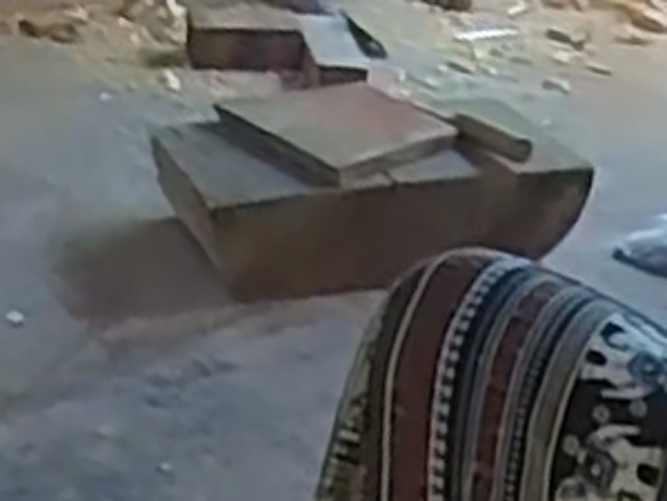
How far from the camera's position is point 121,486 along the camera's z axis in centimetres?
122.5

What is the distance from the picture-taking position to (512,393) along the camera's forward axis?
47.6 cm

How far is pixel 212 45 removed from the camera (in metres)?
2.240

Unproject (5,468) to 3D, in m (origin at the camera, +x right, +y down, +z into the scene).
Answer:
(-0.279, 0.185, 1.231)

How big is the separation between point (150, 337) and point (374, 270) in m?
0.268

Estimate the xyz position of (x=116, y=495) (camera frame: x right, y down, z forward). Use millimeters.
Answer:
(-182, 205, 1211)

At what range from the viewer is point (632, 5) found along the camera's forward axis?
2726 mm

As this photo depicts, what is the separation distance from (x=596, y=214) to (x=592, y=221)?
0.89 inches

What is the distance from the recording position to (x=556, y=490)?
0.462 meters

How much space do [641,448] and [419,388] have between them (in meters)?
0.083

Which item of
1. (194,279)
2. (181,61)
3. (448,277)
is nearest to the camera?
(448,277)

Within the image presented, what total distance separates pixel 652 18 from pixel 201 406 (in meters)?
1.627

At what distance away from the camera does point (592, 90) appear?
2299mm

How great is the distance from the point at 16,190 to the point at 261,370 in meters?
0.483

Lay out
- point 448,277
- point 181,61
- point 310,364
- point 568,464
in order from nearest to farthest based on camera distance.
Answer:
1. point 568,464
2. point 448,277
3. point 310,364
4. point 181,61

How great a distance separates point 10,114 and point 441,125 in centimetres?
65.9

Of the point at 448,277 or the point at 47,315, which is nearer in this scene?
the point at 448,277

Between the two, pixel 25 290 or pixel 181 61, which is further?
pixel 181 61

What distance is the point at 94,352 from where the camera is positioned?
139.9cm

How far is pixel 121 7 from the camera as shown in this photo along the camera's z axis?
96.72 inches

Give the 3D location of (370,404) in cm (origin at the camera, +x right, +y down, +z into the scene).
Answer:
(1.3, 5.5, 51.9)

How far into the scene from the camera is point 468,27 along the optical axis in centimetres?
252.6

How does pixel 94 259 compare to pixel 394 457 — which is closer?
pixel 394 457
